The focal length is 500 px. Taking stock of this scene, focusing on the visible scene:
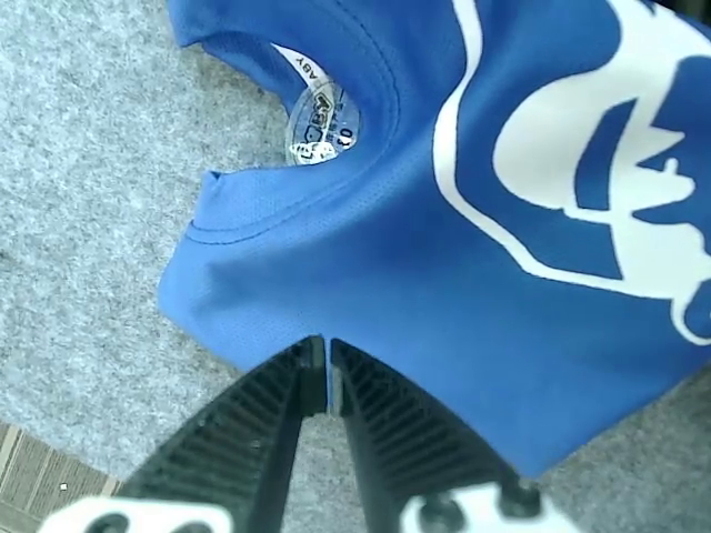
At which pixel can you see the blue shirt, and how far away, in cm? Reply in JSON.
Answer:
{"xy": [421, 277], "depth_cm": 15.4}

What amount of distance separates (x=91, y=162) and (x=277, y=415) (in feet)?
0.495

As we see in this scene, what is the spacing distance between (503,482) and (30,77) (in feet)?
0.709

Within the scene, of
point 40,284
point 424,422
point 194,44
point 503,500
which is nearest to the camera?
point 503,500

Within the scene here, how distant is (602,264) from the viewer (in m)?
0.139

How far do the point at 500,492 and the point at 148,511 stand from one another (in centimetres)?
5.4

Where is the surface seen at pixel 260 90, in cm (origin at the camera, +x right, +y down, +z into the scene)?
(-3.4, -6.6, 18.6)

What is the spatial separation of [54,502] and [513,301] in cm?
130.3

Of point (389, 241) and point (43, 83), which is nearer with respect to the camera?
point (389, 241)

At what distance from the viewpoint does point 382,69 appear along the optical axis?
0.466ft

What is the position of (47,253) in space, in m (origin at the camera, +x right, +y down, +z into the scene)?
(-0.129, -0.006, 0.212)

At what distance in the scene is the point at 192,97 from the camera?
0.621 feet

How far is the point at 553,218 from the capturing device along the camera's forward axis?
13.7 cm

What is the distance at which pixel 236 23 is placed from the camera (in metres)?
0.157

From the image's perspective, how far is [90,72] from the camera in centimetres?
19.1

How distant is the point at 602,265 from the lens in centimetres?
13.9

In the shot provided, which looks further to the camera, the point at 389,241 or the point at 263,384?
the point at 389,241

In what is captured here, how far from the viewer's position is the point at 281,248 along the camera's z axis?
5.87 inches
